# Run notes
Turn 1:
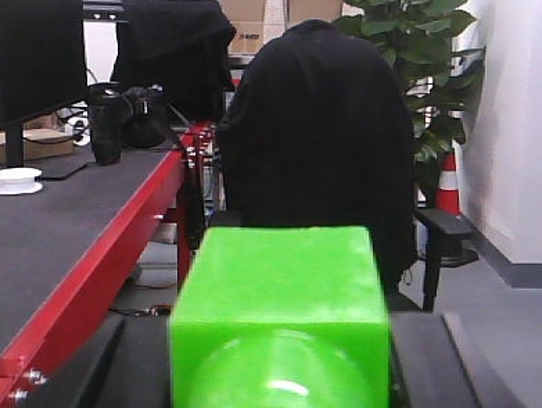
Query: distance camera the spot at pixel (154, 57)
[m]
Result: 2.22 m
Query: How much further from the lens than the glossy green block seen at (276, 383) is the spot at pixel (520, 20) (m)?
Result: 2.61 m
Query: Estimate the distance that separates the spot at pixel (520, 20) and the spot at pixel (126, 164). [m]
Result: 1.76 m
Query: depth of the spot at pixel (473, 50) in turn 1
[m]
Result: 3.05 m
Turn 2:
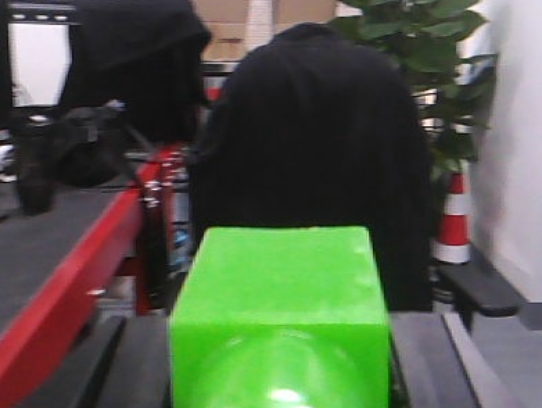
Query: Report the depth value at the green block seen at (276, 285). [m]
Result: 0.10 m
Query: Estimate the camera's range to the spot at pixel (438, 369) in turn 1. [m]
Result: 0.10 m
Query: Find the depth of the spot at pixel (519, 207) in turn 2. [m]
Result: 2.59 m
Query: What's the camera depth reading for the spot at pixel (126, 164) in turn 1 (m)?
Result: 1.75 m
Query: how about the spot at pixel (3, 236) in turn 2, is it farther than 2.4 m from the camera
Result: no
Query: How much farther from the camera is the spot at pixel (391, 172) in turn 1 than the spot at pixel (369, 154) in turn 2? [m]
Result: 0.38 m
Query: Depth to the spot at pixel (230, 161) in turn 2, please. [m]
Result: 1.49 m
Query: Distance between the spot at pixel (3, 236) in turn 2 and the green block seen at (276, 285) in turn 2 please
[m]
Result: 1.22 m
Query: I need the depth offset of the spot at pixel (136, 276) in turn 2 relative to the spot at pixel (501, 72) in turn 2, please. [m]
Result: -1.10 m
